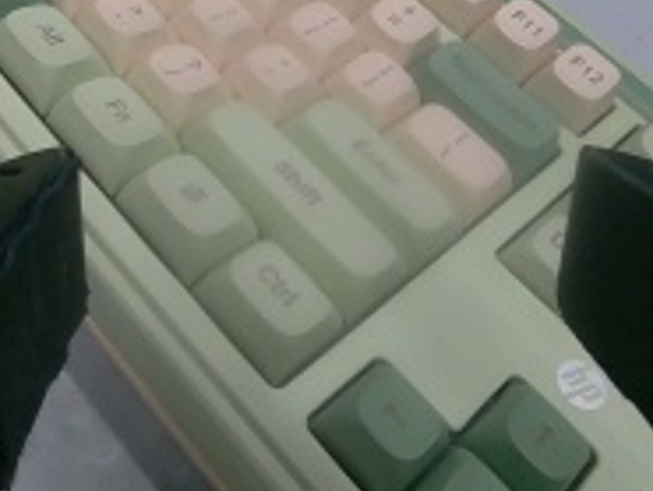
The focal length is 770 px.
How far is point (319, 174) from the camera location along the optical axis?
153 millimetres

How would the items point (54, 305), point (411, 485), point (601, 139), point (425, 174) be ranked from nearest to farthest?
point (54, 305)
point (411, 485)
point (425, 174)
point (601, 139)

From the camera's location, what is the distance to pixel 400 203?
15.5 cm

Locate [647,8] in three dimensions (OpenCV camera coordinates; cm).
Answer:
(12.4, -9.2, 29.9)

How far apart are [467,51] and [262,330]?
91 mm

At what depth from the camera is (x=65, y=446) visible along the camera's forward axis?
0.450ft

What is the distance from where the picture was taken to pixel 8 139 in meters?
0.144

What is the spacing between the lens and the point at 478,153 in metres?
0.168

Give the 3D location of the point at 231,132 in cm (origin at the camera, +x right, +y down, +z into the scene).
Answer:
(-1.9, -2.3, 15.1)

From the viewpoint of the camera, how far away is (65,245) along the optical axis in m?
0.088

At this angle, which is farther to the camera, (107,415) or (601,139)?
(601,139)

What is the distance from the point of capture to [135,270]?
0.137 meters

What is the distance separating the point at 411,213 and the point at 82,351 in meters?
0.069

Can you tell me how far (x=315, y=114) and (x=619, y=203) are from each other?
81mm

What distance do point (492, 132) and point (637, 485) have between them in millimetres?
76

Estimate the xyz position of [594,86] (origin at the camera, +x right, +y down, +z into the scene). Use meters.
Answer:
(0.064, -0.038, 0.187)

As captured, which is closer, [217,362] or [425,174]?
[217,362]

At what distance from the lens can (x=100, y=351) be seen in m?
0.148

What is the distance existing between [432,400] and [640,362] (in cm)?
5.6

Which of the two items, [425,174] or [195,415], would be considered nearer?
[195,415]

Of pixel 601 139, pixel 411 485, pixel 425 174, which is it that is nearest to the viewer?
pixel 411 485

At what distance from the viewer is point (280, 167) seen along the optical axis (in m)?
0.150

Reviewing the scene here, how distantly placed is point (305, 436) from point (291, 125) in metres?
0.064
